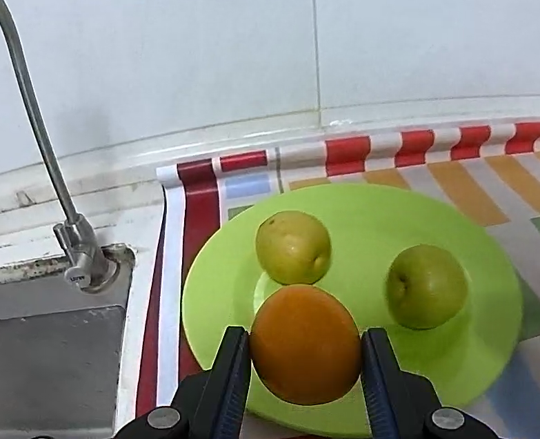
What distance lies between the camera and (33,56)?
0.317 metres

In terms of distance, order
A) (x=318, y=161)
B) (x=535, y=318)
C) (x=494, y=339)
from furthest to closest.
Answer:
(x=318, y=161) > (x=535, y=318) > (x=494, y=339)

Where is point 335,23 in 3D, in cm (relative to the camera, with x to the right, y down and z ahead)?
(5.5, -17.2, 34.1)

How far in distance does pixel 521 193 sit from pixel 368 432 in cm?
28.8

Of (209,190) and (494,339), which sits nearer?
(494,339)

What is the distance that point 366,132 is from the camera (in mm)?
386

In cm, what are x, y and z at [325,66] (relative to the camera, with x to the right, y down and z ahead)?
(4.8, -13.9, 36.4)

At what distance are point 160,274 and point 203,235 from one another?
0.053m

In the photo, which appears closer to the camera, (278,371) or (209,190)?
(278,371)

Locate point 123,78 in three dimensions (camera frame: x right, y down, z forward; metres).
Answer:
(-0.131, -0.124, 0.345)

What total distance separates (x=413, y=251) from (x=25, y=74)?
0.273 meters

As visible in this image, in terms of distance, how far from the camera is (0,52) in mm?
307

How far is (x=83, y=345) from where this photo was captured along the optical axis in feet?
1.002

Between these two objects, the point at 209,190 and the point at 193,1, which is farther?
the point at 209,190

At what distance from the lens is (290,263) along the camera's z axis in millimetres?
263

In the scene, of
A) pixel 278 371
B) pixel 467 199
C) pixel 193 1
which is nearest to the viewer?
pixel 278 371

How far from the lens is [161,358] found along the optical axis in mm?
254

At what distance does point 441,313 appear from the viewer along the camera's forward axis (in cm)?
22.4

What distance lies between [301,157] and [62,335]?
0.259 metres

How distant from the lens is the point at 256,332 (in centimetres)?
11.5

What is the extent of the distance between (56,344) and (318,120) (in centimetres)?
30.9

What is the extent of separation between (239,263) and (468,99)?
29.3 cm

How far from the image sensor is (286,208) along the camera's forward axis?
1.124 feet
